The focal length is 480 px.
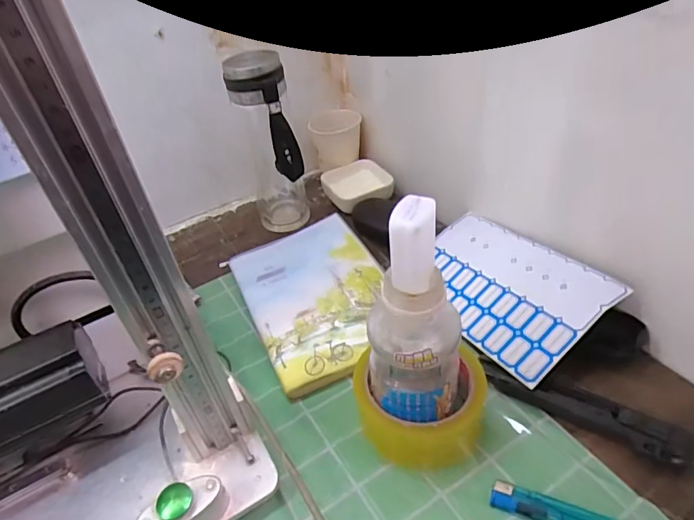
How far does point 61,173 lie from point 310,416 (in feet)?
0.911

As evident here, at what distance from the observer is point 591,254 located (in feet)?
1.409

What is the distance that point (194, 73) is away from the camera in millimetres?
557

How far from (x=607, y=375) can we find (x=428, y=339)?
0.201 meters

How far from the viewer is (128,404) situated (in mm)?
402

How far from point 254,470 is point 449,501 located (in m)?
0.142

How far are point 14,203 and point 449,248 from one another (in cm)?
39.4

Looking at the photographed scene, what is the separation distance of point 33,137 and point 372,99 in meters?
0.483

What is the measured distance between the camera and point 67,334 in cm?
32.3

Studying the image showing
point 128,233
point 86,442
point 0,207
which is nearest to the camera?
point 128,233

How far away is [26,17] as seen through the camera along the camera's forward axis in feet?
0.568

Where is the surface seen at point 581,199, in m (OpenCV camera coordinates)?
(0.201, -0.052, 0.415)

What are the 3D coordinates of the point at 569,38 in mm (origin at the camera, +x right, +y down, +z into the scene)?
(167, -167, 364)

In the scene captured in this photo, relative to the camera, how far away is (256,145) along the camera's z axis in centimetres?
55.4

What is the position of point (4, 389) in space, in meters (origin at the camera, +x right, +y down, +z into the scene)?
(-0.227, 0.086, 0.307)

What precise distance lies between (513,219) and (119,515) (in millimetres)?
433

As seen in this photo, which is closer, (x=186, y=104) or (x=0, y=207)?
(x=0, y=207)

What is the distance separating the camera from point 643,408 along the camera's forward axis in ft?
1.240

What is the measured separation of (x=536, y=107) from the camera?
416mm

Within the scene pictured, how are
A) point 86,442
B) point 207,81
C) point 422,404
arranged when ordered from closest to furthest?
1. point 422,404
2. point 86,442
3. point 207,81

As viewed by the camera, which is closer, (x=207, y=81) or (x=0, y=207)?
(x=0, y=207)

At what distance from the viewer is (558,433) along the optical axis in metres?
0.370
